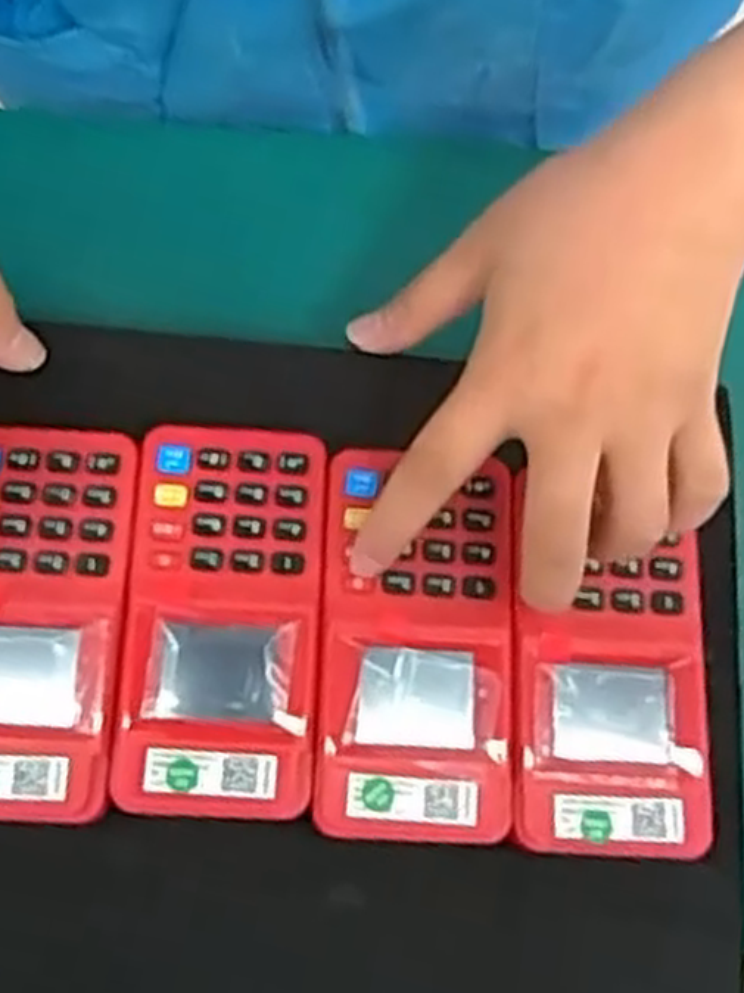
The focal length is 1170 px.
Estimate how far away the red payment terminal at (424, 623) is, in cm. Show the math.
Opposite edges: (392, 450), (378, 840)
True size ≈ 12.5 cm
Size in pixels = √((392 − 378)² + (840 − 450)²) = 390 px
Distance from the camera = focal length × true size ÷ size in pixels = 1170 × 12.5 ÷ 390 = 37.5 cm
